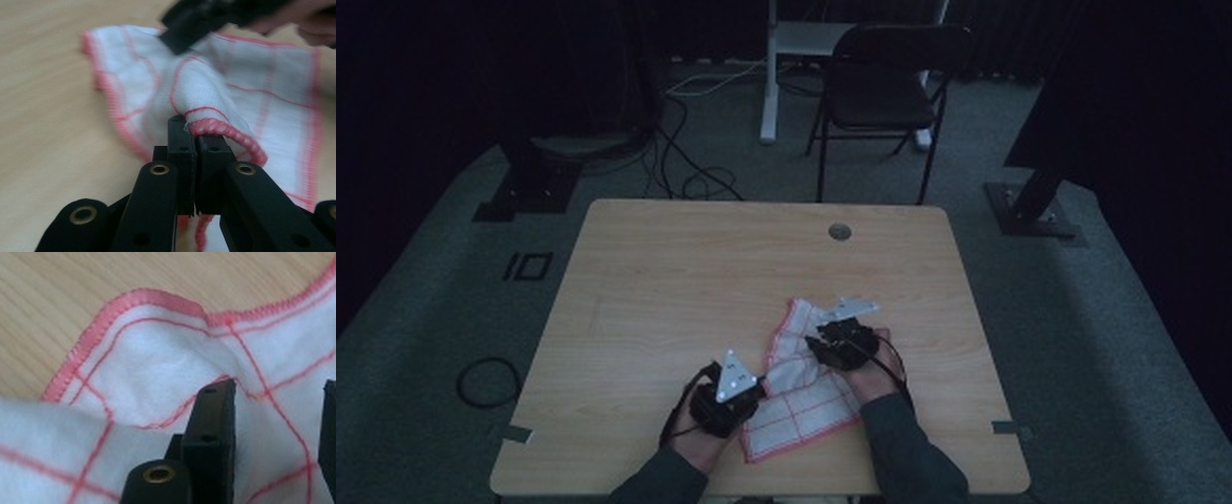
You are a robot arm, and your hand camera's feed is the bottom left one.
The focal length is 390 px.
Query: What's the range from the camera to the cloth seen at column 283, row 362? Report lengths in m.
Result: 0.162 metres.
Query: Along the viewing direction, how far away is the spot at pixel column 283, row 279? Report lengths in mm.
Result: 186 millimetres.
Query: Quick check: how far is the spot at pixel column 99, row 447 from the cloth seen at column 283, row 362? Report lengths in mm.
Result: 83 millimetres.
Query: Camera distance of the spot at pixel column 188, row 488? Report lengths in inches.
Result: 2.6 inches.
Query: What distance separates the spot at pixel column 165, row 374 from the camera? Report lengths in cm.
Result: 13.5 centimetres.
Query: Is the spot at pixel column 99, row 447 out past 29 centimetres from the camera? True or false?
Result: False.
